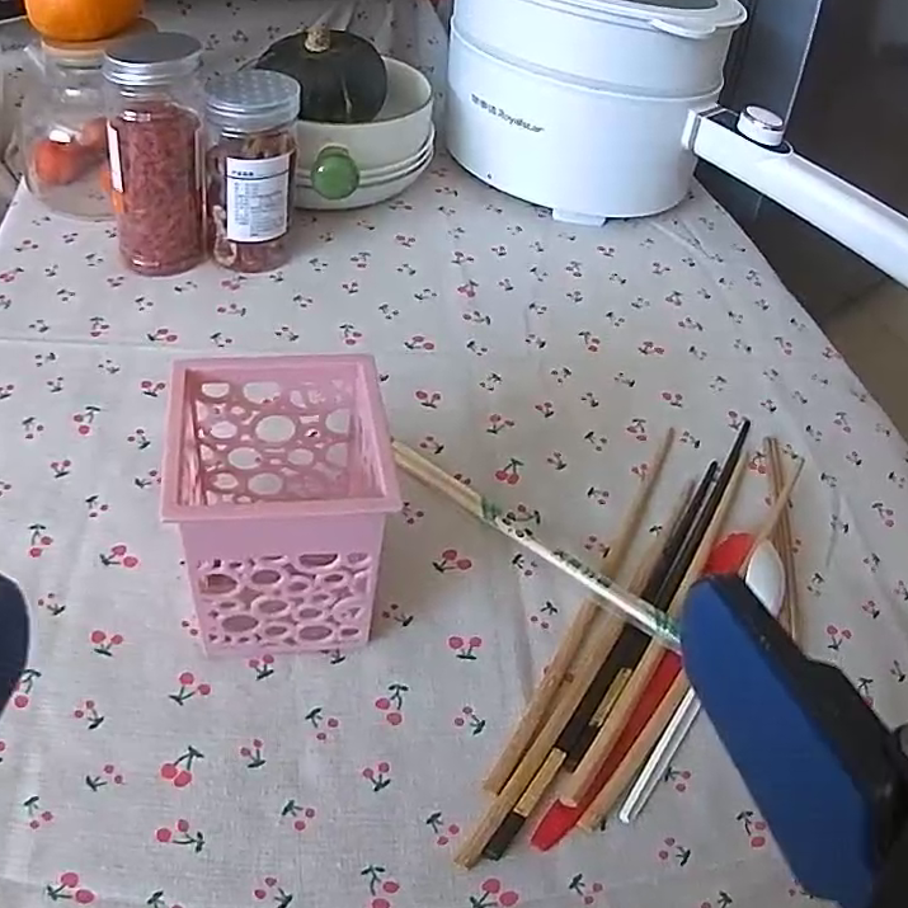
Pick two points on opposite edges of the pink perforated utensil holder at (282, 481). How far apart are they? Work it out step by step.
Real size ≈ 11.7 cm
Opposite edges: (276, 357), (283, 652)
Apparent size = √((283 - 276)² + (652 - 357)²) = 295 px
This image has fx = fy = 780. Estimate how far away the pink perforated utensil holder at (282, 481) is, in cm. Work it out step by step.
Depth = focal length · real size / apparent size = 780 · 11.7 / 295 = 30.9 cm
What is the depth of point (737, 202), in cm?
68.6
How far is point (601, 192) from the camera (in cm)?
54.7
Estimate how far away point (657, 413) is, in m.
0.43
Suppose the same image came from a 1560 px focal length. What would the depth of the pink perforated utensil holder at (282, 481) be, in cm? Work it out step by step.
Depth = focal length · real size / apparent size = 1560 · 11.7 / 295 = 61.9 cm
